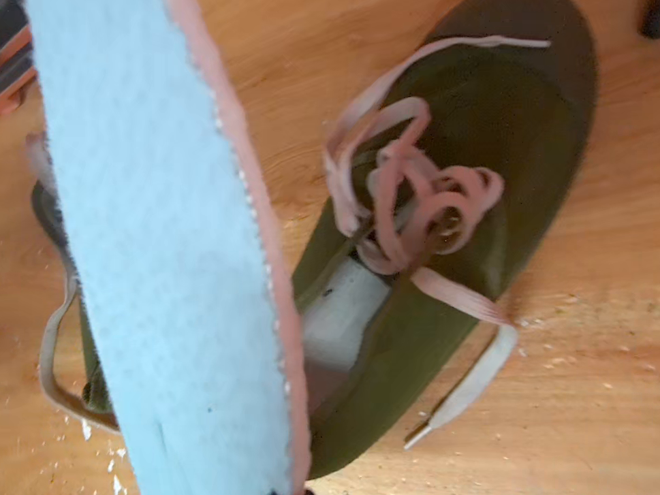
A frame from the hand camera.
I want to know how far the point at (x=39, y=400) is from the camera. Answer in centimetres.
Seen from the camera, the point at (x=39, y=400) lies at a depth of 39.2 centimetres.

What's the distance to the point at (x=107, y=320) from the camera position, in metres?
In camera coordinates, the point at (x=107, y=320) has a depth of 0.123 metres.

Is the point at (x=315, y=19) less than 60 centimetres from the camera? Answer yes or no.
yes

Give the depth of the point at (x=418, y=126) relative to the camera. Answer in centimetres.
From where the picture was taken, the point at (x=418, y=126) is about 19.9 centimetres away.

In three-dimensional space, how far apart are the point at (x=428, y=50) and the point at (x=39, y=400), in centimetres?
The distance separating the point at (x=428, y=50) and the point at (x=39, y=400) is roughly 41.3 centimetres.

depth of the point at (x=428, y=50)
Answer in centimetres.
The range from the camera to the point at (x=428, y=50) is 23.5 centimetres.

